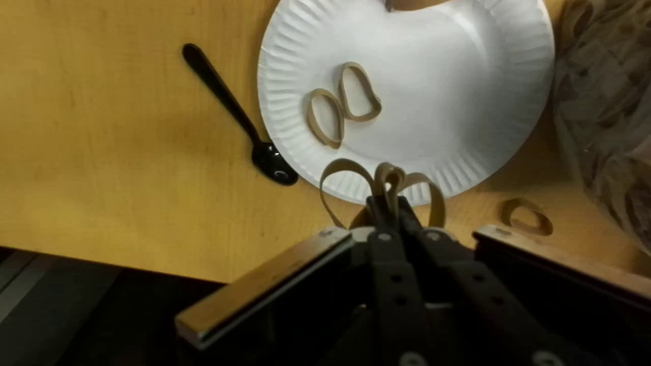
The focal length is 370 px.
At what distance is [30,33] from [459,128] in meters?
0.366

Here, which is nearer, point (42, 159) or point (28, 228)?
point (42, 159)

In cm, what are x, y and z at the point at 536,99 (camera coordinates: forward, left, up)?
(28.8, -16.3, 6.5)

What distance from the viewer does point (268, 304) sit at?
0.092m

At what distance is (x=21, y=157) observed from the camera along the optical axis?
1.249ft

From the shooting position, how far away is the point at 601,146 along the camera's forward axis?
0.717 ft

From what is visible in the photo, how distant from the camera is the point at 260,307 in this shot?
90 mm

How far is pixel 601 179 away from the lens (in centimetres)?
22.3

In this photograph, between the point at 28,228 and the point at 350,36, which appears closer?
the point at 350,36

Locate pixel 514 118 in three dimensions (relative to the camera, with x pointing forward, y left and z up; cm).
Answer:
(30.2, -15.3, 5.3)

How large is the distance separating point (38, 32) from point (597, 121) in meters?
0.417

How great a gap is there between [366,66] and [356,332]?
250 millimetres

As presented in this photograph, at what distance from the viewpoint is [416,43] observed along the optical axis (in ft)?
0.934

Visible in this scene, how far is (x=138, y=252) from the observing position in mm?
442

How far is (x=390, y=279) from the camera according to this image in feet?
0.314

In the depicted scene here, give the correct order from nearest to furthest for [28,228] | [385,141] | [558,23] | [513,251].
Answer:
[513,251] < [558,23] < [385,141] < [28,228]

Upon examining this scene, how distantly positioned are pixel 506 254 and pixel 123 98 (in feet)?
1.098

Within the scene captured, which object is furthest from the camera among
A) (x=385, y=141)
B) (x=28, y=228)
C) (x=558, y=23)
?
(x=28, y=228)

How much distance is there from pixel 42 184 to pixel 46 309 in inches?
10.59

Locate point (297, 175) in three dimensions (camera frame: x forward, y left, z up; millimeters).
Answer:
(356, 27, 8)

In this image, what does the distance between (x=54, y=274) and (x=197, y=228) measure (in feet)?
1.031

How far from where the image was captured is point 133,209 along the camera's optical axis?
40.5cm

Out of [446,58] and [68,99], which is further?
[68,99]
